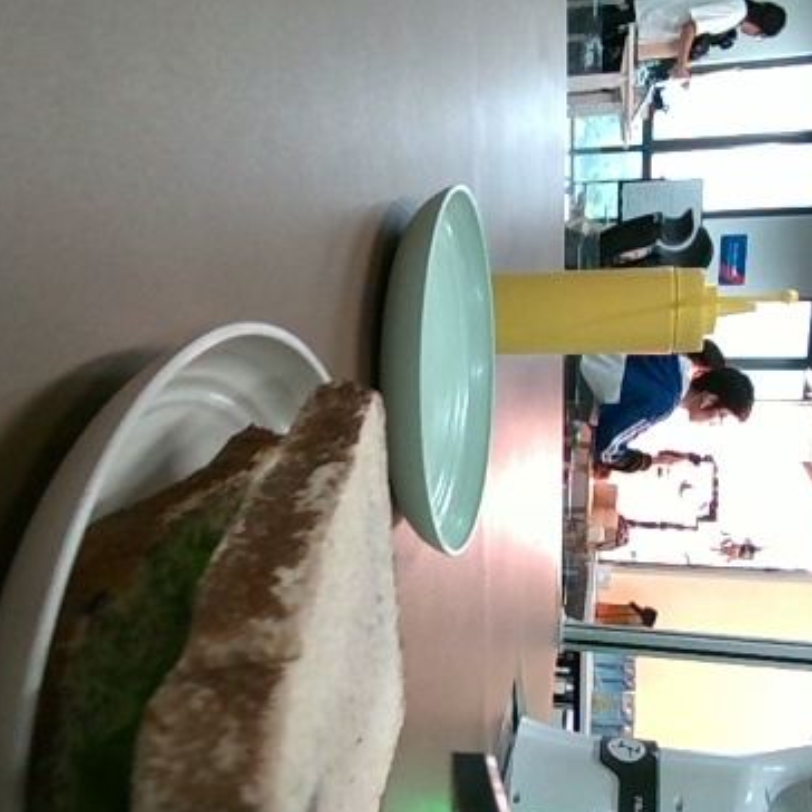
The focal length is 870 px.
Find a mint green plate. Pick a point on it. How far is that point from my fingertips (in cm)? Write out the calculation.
Where the fingertips would meet: pixel (323, 797), depth ≈ 16.4 cm
Mint green plate: pixel (447, 400), depth ≈ 53.8 cm
Forward = object depth - fingertip depth = 53.8 - 16.4 = 37.4 cm
Right of the fingertips ≈ 5.3 cm
Down from the fingertips ≈ -10.6 cm
Distance = √(forward² + right² + down²) = √(37.4² + 5.3² + (-10.6)²) = 39.2 cm
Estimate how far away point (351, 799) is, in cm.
15.9
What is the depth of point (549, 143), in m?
1.145
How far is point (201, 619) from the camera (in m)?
0.129
